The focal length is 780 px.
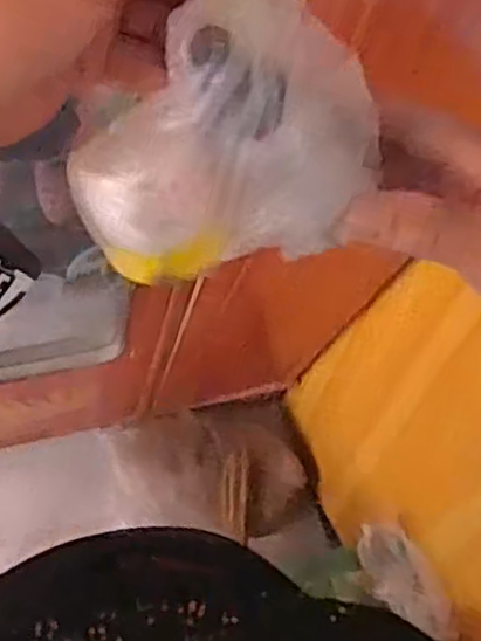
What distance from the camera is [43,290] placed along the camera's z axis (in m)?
1.159

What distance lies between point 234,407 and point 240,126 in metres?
1.495

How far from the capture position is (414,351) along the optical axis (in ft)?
4.272

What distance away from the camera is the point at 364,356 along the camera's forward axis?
57.12 inches

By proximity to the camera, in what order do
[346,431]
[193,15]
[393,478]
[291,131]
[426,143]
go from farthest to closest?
1. [346,431]
2. [393,478]
3. [426,143]
4. [291,131]
5. [193,15]

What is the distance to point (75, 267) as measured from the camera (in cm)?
88.1

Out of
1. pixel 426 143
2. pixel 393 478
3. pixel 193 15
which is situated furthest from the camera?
pixel 393 478

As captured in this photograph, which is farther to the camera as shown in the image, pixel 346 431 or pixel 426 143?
pixel 346 431

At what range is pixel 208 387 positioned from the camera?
5.608 feet

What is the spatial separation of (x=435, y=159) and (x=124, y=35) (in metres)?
0.129

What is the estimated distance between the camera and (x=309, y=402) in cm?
171.2

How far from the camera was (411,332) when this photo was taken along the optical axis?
1.295 meters

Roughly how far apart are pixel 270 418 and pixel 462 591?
0.529m

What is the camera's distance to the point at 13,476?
5.787 feet

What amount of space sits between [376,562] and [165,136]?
4.225 feet

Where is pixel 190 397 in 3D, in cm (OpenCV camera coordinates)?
(-11.5, 16.7, 171.8)

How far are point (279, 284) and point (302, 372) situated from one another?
200mm

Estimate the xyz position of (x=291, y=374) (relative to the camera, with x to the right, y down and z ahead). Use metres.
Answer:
(0.105, 0.116, 1.732)

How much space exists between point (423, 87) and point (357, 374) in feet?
3.000

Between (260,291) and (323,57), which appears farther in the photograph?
(260,291)

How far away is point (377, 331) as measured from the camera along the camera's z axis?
54.72 inches

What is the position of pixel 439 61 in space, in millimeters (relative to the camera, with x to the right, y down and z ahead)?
(149, -199, 618)

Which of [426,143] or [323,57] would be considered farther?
[426,143]
